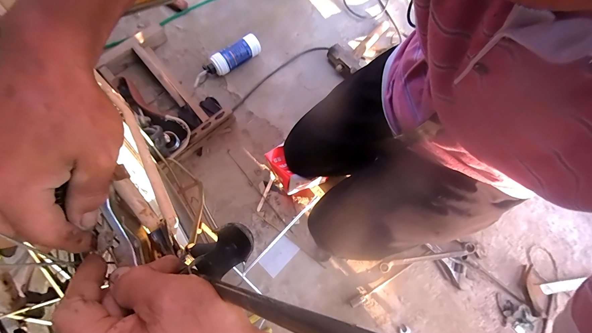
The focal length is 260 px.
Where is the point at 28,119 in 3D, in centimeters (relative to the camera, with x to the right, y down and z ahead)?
(-15.4, -2.7, 14.7)

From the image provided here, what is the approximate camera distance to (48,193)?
0.158 m

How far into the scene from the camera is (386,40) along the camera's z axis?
941mm

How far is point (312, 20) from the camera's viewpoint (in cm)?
92.8

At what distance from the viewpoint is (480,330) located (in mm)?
695

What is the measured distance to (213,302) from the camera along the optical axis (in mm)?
154

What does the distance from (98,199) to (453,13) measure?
33.3 centimetres

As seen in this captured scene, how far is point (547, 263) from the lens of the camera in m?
0.784

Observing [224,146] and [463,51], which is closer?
[463,51]

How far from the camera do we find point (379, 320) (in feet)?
2.173

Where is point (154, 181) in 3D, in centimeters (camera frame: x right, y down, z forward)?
(-18.2, 1.9, 32.9)

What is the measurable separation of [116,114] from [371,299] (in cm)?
71.0

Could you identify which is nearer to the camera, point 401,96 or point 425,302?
point 401,96

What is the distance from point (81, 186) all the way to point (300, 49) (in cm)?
82.7

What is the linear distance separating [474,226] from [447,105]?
0.255 m

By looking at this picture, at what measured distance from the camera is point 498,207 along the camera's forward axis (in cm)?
44.7

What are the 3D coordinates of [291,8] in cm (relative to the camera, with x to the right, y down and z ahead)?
(-1.5, -57.4, 92.6)

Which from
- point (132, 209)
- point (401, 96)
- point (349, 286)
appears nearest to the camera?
point (132, 209)

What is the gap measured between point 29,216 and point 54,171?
3.0 centimetres

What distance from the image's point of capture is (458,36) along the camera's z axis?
24.0 centimetres

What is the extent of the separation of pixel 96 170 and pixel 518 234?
41.43 inches

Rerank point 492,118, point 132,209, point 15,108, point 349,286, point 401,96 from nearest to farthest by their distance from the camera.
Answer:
point 15,108 < point 132,209 < point 492,118 < point 401,96 < point 349,286

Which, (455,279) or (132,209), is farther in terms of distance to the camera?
(455,279)
